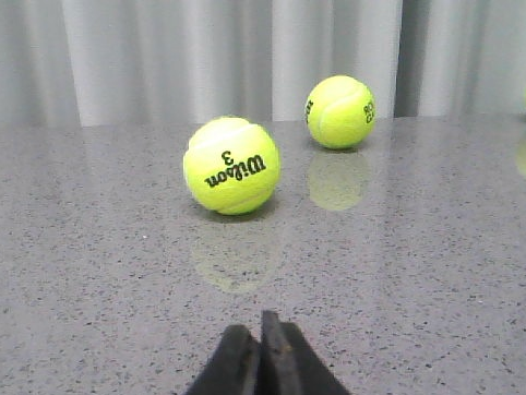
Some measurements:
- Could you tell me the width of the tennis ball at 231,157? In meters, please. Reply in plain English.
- From the image, the width of the tennis ball at 231,157 is estimated at 0.065 meters.
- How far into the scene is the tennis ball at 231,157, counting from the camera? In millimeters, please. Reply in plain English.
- The tennis ball at 231,157 sits 346 millimeters from the camera.
